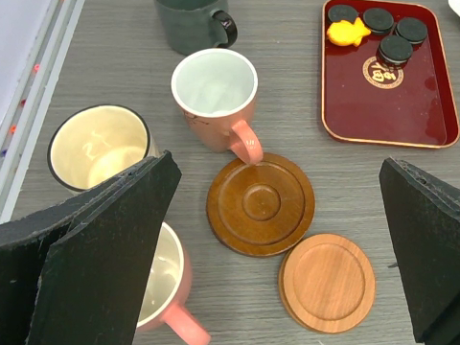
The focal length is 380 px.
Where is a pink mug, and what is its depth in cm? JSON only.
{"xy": [215, 79], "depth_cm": 40.3}
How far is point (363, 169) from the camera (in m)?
0.432
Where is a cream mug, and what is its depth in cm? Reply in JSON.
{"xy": [103, 139], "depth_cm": 37.7}
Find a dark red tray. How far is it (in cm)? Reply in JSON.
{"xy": [406, 109], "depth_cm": 47.6}
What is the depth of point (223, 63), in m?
0.388
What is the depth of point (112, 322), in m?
0.098
